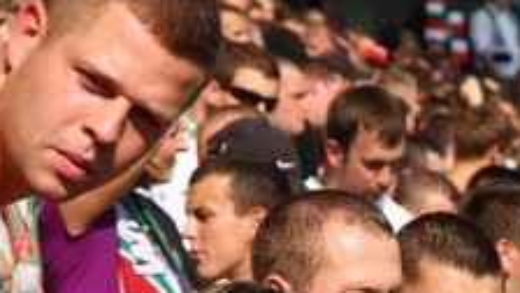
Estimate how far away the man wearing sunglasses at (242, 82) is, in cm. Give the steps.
Endpoints: (208, 86), (279, 94)
Real size ≈ 24.2 cm
Size in pixels = sqrt((279 - 208)^2 + (94 - 86)^2) = 71 px
Focal length ≈ 4980 px
Depth = focal length * real size / size in pixels = 4980 * 24.2 / 71 = 1697.4 cm
